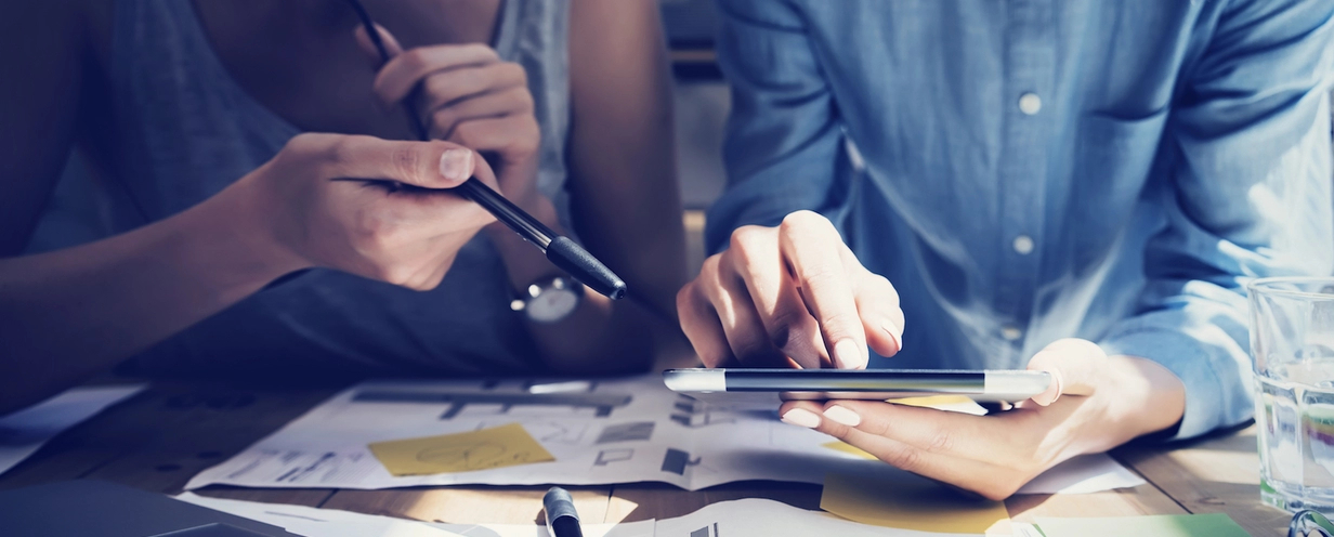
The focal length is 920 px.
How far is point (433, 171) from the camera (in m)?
0.609
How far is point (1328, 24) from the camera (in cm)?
65.7
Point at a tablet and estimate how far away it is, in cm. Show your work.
Location: (852, 382)
Edges: (663, 380), (1050, 382)
Size in pixels = √((1050 - 663)² + (382 - 380)²) = 387 px
True size ≈ 19.0 cm
Depth = focal length · true size / size in pixels = 920 · 19.0 / 387 = 45.2 cm
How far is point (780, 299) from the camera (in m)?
0.563
